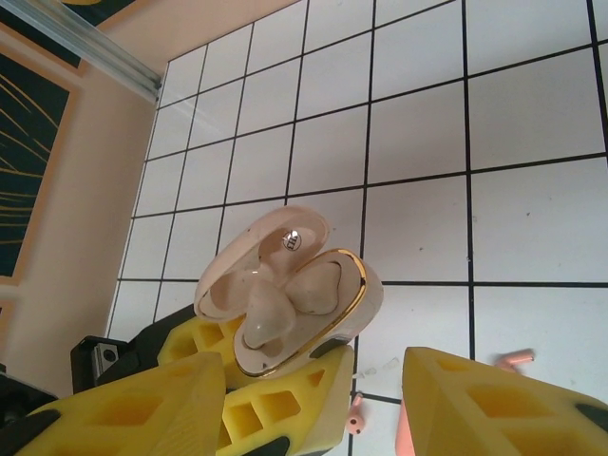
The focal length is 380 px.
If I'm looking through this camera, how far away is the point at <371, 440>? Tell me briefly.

In this image, the depth of the point at <371, 440> is roughly 317 mm.

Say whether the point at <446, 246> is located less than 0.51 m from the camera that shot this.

yes

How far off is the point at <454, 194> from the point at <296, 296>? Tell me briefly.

The distance separating the point at <296, 296> and the point at <454, 194> is roughly 266 mm.

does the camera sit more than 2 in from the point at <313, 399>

yes

